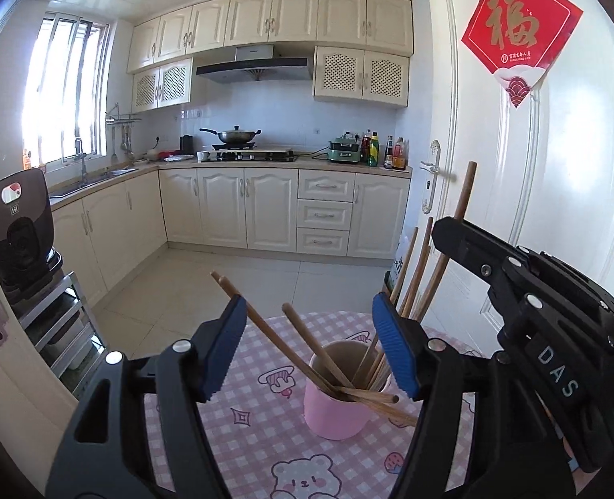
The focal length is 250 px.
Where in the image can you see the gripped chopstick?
(466, 187)

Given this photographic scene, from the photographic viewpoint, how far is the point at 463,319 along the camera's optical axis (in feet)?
1.81

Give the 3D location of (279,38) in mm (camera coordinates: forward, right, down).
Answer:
(1344, -211, -1571)

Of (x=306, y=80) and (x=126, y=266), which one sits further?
(x=306, y=80)

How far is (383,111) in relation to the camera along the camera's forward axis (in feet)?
6.11

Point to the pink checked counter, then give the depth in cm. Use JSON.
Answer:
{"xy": [252, 428], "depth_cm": 23.5}

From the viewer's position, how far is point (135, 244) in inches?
61.76

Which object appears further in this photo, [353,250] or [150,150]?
[150,150]

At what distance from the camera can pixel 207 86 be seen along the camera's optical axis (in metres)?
1.86

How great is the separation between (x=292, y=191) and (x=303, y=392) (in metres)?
1.58

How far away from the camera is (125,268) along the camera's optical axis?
1.46 meters

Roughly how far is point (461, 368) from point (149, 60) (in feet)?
8.75

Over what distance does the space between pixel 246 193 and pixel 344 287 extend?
0.99 meters

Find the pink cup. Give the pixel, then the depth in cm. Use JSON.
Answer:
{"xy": [336, 408], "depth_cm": 18.6}

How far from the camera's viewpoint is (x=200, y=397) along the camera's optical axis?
0.06 meters

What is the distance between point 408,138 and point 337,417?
1918 millimetres

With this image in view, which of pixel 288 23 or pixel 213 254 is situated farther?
pixel 213 254

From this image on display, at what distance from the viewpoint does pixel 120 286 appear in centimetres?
139.6

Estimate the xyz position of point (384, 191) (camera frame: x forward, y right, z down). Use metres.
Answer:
(1.685, 0.558, -0.412)

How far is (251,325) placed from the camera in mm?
402
